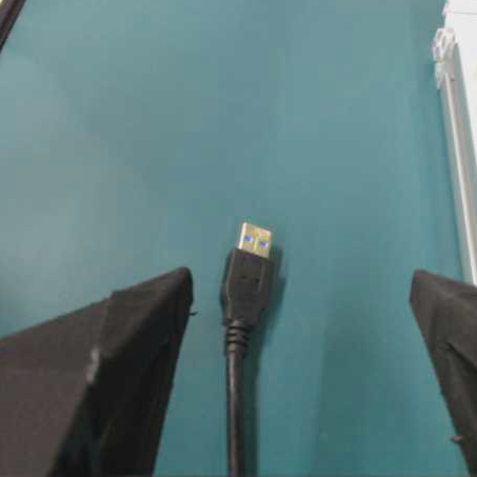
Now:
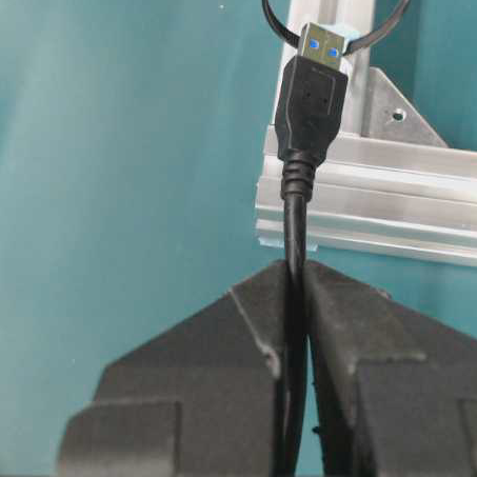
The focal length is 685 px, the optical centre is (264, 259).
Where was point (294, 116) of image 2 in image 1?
moved
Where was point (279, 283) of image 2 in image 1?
on the gripper
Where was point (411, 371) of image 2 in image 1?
on the gripper
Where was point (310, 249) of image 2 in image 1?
out of view
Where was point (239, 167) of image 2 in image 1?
out of view
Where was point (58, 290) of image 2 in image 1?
out of view
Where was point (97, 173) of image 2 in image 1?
out of view
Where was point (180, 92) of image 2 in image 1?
out of view
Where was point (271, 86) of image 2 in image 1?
out of view
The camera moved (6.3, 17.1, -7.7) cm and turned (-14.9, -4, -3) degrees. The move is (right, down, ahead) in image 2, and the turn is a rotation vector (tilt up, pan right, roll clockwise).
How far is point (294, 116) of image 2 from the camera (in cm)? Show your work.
In image 1: it moved, so can't triangulate
Depth by eye ≈ 16.1 cm
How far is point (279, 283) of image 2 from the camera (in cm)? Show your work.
In image 1: it moves with the camera, so can't triangulate
Depth by eye ≈ 12.7 cm
